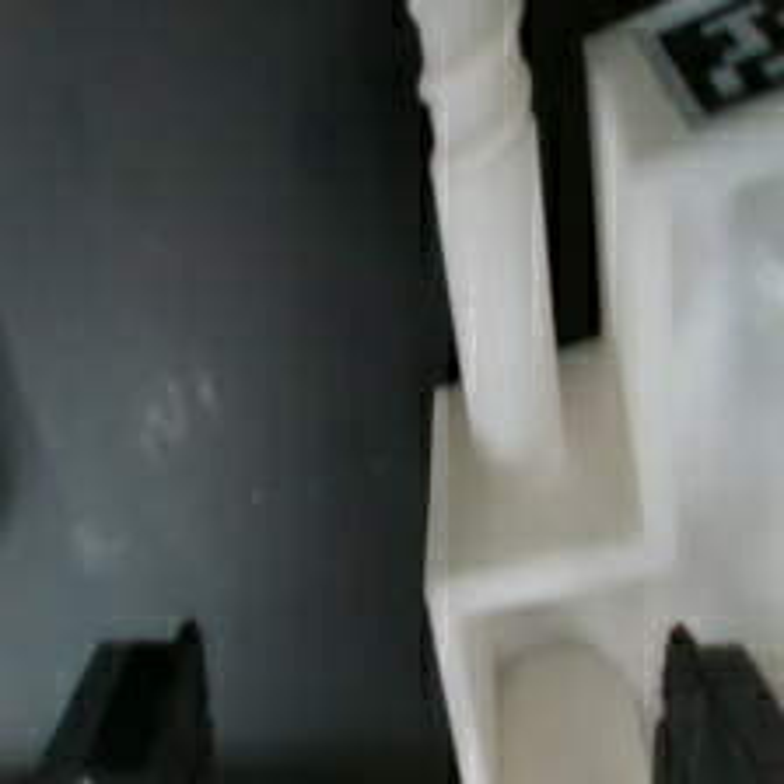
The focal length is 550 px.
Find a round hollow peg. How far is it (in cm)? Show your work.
Location: (474, 89)
Endpoints: (442, 234), (540, 222)
Size in the image = sqrt((540 - 442)^2 + (234 - 222)^2) = 99 px
Real size: about 1.4 cm
Distance = focal length * real size / size in the image = 550 * 1.4 / 99 = 7.8 cm
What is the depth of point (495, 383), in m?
0.09
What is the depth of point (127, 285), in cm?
10.9
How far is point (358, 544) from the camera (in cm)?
12.3
